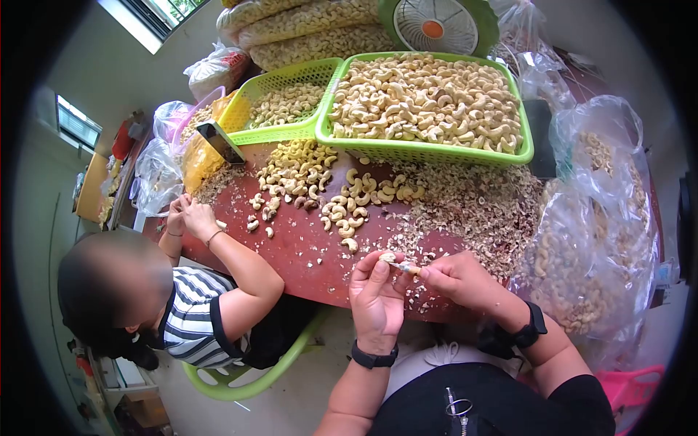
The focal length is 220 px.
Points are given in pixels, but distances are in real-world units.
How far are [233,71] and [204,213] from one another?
64.2cm

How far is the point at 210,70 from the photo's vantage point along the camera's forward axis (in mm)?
550

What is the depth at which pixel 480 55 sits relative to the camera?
30.3cm

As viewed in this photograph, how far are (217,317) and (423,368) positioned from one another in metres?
0.353

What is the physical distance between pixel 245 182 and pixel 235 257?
23.3cm

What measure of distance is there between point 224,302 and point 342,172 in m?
0.316

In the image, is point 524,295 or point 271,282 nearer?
point 524,295

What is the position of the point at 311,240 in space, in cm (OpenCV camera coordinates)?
(-7.8, 2.1, 39.3)

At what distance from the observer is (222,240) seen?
0.327 metres

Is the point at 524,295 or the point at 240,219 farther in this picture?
the point at 240,219

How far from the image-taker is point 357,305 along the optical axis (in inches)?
10.39

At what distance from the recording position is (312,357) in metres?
0.854

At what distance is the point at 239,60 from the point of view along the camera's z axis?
57.8 cm

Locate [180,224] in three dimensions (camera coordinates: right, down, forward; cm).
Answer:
(-40.2, -1.0, 39.8)

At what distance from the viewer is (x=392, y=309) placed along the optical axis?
27.3 cm

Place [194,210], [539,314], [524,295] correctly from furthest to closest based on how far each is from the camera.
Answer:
[194,210], [524,295], [539,314]

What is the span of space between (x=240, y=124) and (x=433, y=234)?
58.1 centimetres

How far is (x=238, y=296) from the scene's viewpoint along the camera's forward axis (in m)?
0.315

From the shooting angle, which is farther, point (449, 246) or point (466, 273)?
point (449, 246)

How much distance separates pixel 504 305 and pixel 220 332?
1.325ft

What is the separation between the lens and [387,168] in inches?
15.38

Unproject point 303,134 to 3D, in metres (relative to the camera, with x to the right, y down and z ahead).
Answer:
(-0.105, -0.192, 0.421)

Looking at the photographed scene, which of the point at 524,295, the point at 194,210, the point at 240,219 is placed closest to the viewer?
the point at 524,295
